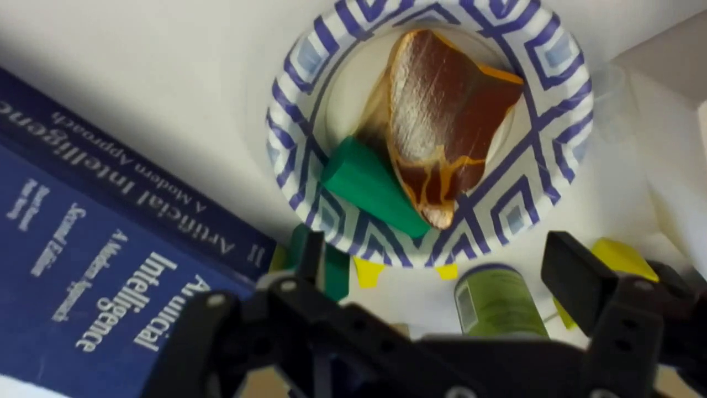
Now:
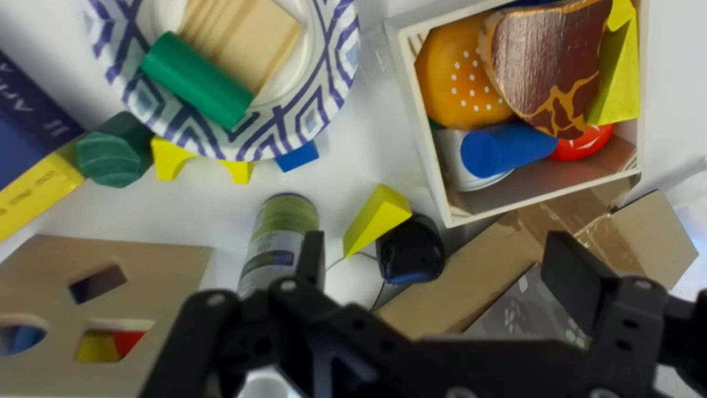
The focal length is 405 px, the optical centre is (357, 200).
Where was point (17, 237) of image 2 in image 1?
hidden
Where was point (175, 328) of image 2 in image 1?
on the gripper
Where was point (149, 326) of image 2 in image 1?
out of view
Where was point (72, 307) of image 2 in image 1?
out of view
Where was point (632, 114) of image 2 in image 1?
out of view
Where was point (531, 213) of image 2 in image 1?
out of view
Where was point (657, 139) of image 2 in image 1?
out of view
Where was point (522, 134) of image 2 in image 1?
out of view
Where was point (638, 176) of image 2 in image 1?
out of view
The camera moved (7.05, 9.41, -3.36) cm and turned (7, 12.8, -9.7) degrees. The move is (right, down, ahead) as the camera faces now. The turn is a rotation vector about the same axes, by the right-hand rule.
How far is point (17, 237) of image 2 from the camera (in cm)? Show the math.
Same point in image 1: hidden, so can't triangulate
Depth by eye ≈ 31.3 cm
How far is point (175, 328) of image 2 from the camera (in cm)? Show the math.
Same point in image 1: it moves with the camera, so can't triangulate
Depth by eye ≈ 9.7 cm
